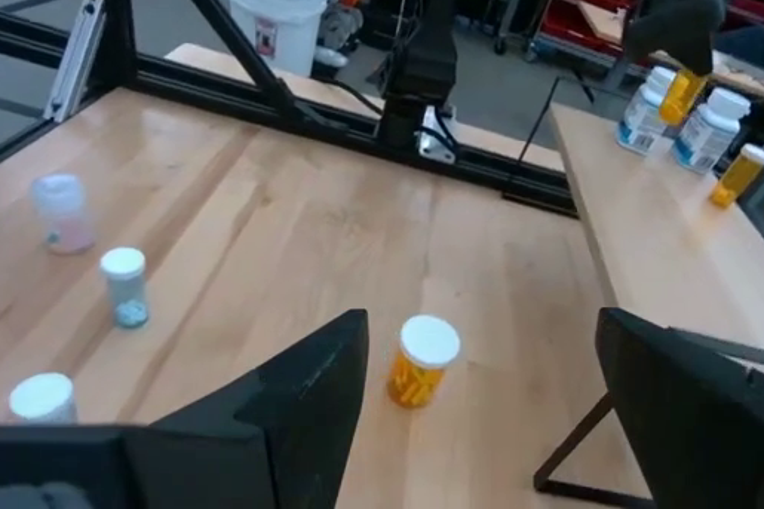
In gripper-forward terms, how far away is the small pale bottle located at (122, 261) from the tips?
=> About 208 mm.
Q: lateral offset of the small pale bottle located at (122, 261) from the end effector's fingertips.
=> 228 mm left.
